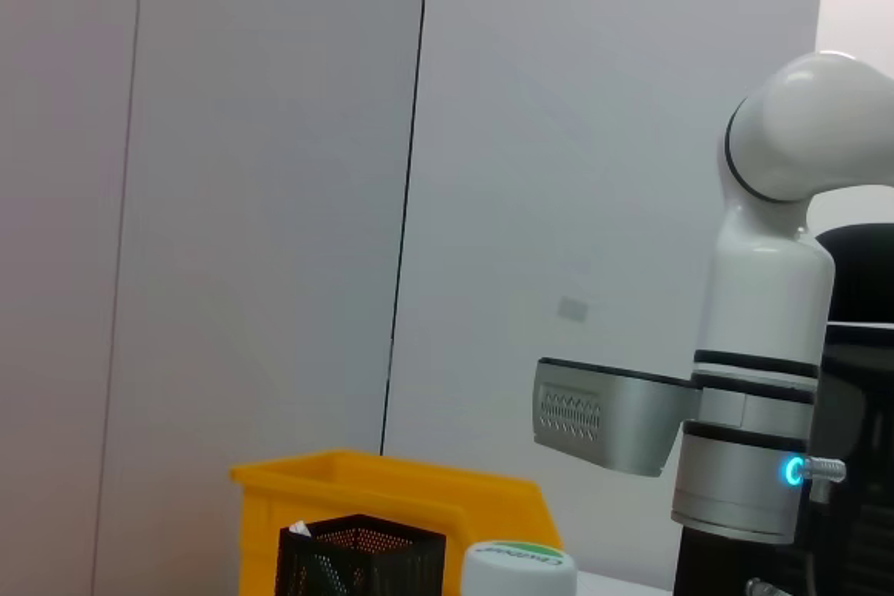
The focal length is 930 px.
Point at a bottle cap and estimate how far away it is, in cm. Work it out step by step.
Position in the image: (517, 585)
Opposite edges: (462, 583), (575, 590)
Apparent size = sqrt((575 - 462)**2 + (590 - 583)**2) = 113 px
True size ~ 3.1 cm
Depth = focal length * true size / apparent size = 930 * 3.1 / 113 = 25.5 cm
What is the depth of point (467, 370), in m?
0.98
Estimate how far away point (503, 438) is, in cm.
96.7
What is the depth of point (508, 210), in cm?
95.8
